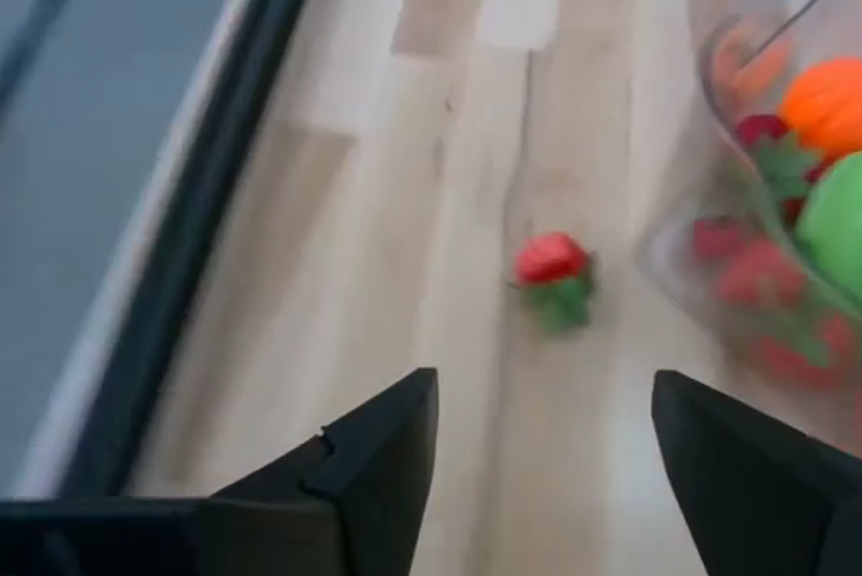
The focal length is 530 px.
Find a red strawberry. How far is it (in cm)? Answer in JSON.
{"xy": [551, 260], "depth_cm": 21.2}
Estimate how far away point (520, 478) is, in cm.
21.0
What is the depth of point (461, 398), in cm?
22.0
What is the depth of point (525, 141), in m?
0.266
